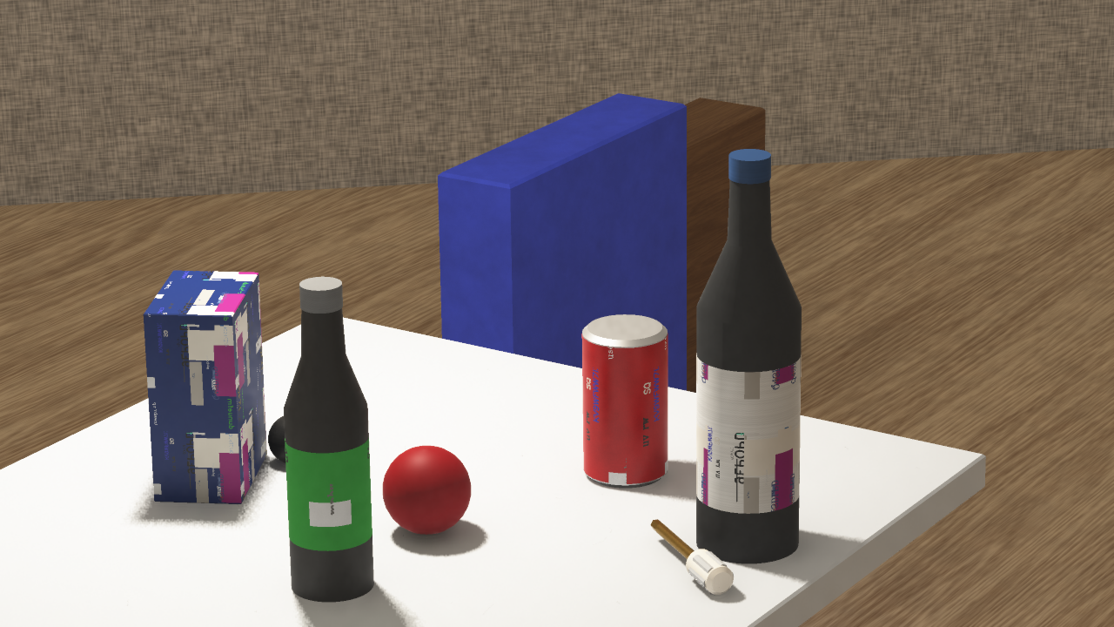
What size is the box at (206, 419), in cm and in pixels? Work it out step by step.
Actual size ≈ 18.2 cm
Endpoints: (200, 270), (210, 503)
Size in the image = √((210 - 200)² + (503 - 270)²) = 233 px
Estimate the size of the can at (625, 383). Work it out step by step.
Actual size ≈ 13.4 cm
Endpoints: (625, 314), (625, 488)
Size in the image = 488 - 314 = 174 px
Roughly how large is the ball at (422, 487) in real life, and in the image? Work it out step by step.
Actual size ≈ 6.5 cm
Endpoints: (387, 470), (466, 509)
Size in the image = √((466 - 387)² + (509 - 470)²) = 88 px
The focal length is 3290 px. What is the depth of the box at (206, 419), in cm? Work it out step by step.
Depth = focal length × actual size / size in the image = 3290 × 18.2 / 233 = 257.0 cm
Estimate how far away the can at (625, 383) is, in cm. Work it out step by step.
Depth = focal length × actual size / size in the image = 3290 × 13.4 / 174 = 253.4 cm
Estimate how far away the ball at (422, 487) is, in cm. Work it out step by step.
Depth = focal length × actual size / size in the image = 3290 × 6.5 / 88 = 243.0 cm
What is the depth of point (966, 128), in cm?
612.1
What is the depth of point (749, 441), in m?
2.380
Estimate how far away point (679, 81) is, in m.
6.017
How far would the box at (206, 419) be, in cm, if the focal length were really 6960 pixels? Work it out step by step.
Depth = focal length × actual size / size in the image = 6960 × 18.2 / 233 = 543.7 cm
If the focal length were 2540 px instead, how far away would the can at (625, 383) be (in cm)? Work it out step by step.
Depth = focal length × actual size / size in the image = 2540 × 13.4 / 174 = 195.6 cm
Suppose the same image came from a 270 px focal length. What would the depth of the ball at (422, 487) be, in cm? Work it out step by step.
Depth = focal length × actual size / size in the image = 270 × 6.5 / 88 = 19.9 cm
